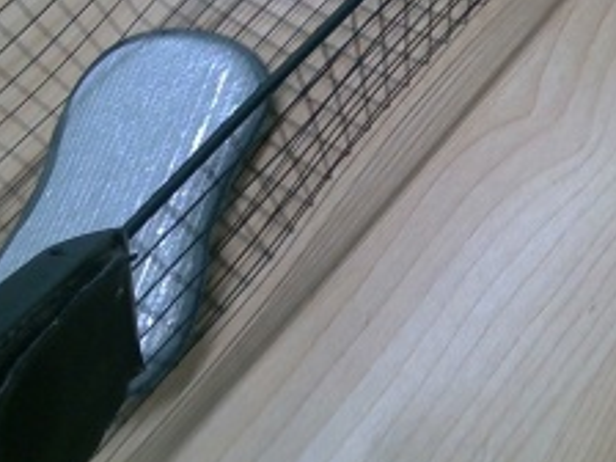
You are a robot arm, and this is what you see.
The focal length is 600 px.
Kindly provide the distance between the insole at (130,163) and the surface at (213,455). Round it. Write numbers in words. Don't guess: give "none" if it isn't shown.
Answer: five inches
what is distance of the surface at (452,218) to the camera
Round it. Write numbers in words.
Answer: nine inches
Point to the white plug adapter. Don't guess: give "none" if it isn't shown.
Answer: none
